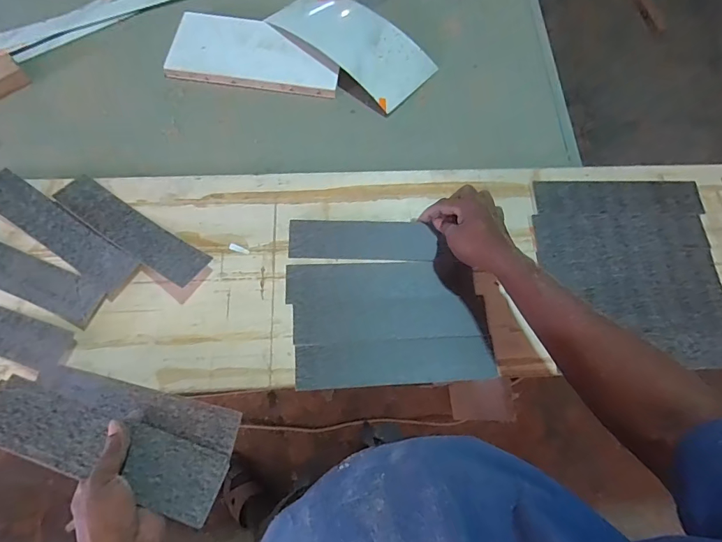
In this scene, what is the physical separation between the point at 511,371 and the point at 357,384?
0.20 meters

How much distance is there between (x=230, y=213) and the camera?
608mm

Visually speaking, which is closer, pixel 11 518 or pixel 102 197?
pixel 102 197

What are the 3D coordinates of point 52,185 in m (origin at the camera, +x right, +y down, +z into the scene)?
(-0.452, -0.125, 0.611)

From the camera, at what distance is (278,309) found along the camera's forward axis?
1.829 ft

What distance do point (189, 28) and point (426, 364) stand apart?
0.70 meters

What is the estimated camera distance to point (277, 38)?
72.3 cm

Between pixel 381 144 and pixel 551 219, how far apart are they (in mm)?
294

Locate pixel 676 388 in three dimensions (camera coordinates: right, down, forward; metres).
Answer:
(0.257, 0.096, 0.338)

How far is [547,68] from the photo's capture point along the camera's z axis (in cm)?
73.8

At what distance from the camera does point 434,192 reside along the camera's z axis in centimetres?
62.1

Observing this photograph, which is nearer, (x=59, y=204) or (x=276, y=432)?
(x=59, y=204)

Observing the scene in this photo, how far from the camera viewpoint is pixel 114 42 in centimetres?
73.0

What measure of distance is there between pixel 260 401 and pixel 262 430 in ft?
0.33

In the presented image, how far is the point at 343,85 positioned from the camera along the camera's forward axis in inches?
27.40

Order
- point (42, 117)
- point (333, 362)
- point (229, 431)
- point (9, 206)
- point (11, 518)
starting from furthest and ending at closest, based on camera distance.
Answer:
point (11, 518) → point (42, 117) → point (9, 206) → point (333, 362) → point (229, 431)

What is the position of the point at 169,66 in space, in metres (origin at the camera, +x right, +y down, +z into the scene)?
(-0.326, -0.348, 0.709)

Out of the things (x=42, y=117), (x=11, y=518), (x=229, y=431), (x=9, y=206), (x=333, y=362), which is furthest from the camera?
(x=11, y=518)

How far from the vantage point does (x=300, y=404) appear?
4.280 feet

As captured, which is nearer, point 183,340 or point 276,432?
point 183,340

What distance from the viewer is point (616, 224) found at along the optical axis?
609mm

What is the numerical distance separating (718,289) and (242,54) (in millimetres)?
822

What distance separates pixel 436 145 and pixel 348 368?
1.335 feet
